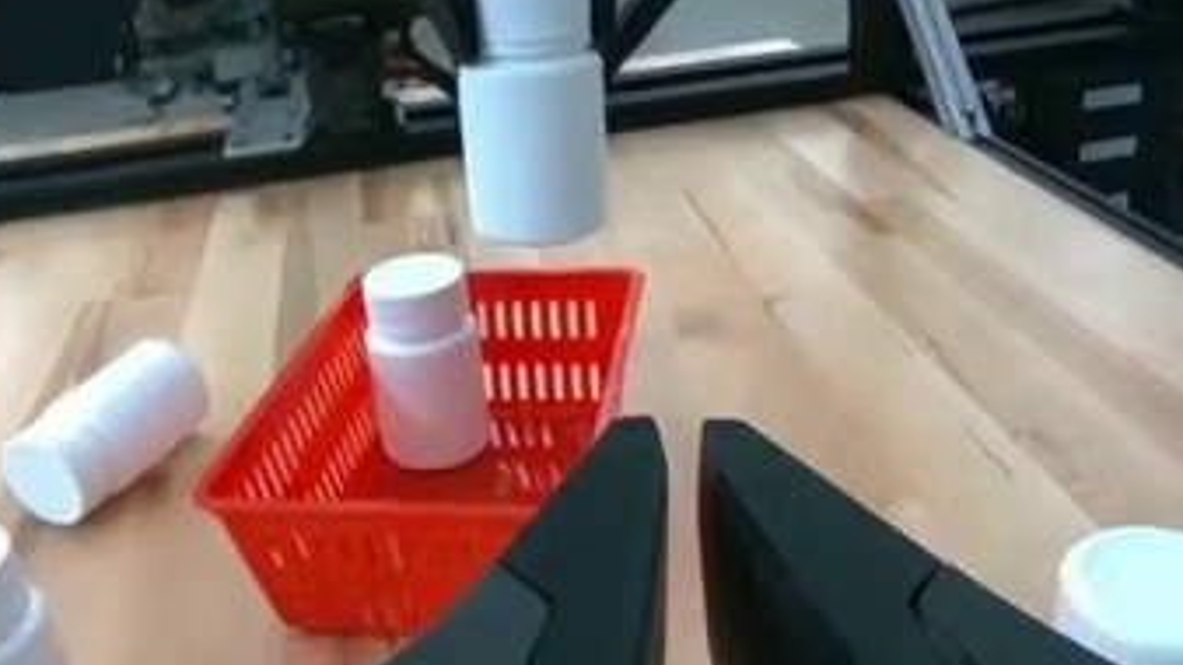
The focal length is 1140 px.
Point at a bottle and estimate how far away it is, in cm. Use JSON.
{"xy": [421, 341], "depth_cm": 39.4}
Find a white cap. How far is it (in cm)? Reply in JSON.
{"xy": [1163, 603], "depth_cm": 23.3}
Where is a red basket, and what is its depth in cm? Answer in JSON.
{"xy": [369, 537], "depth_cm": 32.5}
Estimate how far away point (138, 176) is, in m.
0.715
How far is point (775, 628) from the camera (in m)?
0.076
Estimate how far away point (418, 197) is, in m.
0.672
